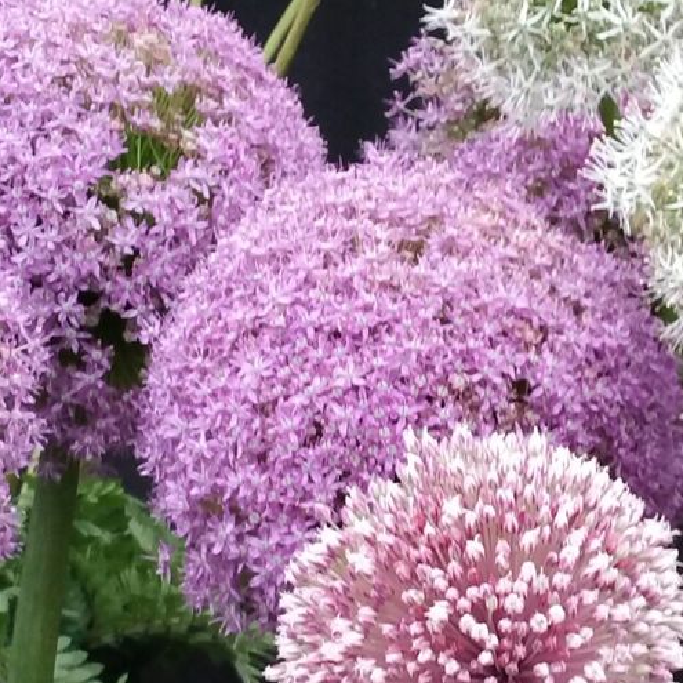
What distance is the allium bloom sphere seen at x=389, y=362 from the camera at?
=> 81.1 centimetres.
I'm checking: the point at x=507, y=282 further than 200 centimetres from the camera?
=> No.
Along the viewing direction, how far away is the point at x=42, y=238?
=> 87.5 centimetres.
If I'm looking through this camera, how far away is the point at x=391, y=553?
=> 69.0 centimetres.
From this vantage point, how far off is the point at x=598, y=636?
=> 68.8 centimetres.
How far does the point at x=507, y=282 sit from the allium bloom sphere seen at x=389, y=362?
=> 6.0 centimetres.
